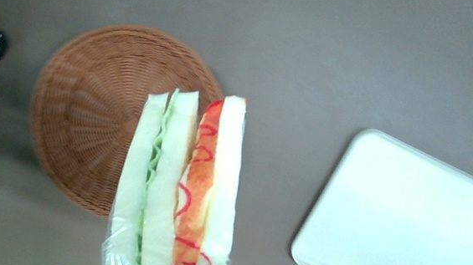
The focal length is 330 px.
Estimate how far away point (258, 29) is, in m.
0.495
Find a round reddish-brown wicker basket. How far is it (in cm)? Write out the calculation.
Pixel: (94, 86)
Edges: (46, 171), (174, 38)
Apparent size = √((174 - 46)² + (171 - 38)²) = 185 px
Actual size ≈ 27.7 cm
Distance from the camera = focal length × actual size / apparent size = 330 × 27.7 / 185 = 49.4 cm
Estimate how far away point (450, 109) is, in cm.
51.8
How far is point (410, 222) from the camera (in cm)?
56.5
